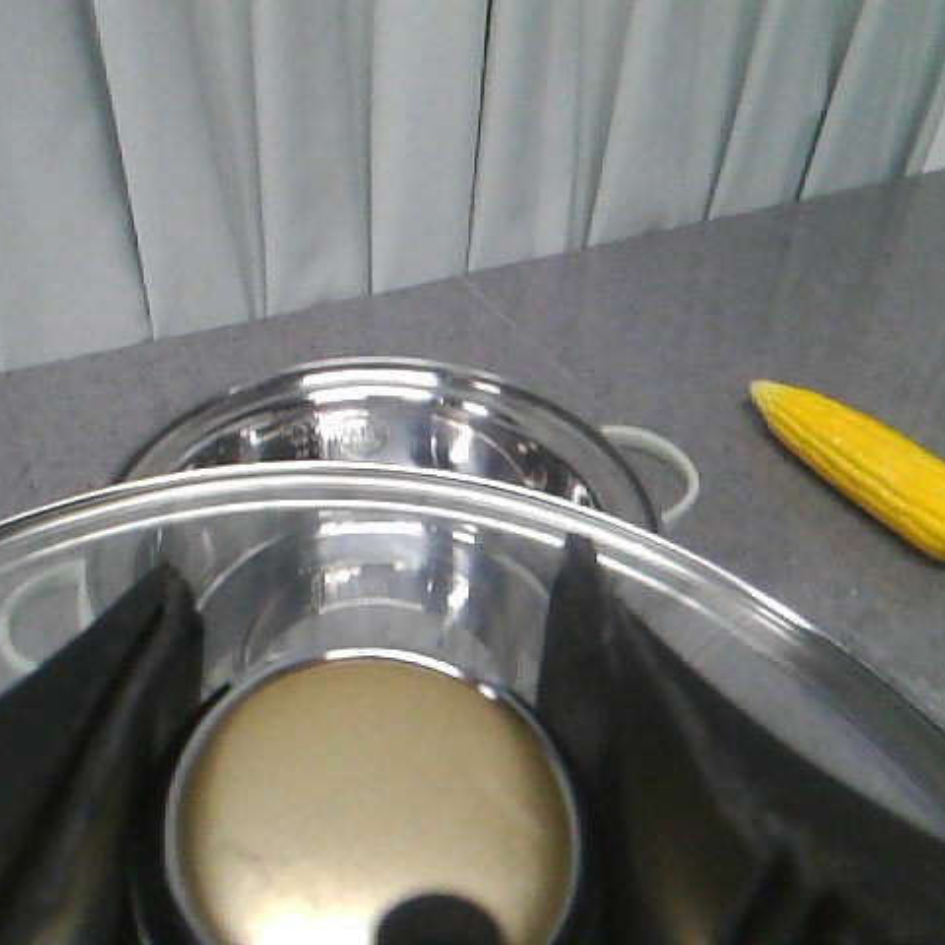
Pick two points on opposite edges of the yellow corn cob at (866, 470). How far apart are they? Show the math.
Real size ≈ 4.9 cm
Opposite edges: (849, 497), (894, 430)
Size in pixels = √((894 − 849)² + (497 − 430)²) = 81 px
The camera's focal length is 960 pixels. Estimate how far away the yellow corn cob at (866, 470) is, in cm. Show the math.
Depth = focal length × real size / size in pixels = 960 × 4.9 / 81 = 58.1 cm
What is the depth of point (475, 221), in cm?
83.3
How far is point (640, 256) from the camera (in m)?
0.884
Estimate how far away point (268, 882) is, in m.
0.087
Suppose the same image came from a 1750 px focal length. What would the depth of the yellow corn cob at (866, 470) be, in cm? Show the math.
Depth = focal length × real size / size in pixels = 1750 × 4.9 / 81 = 105.9 cm
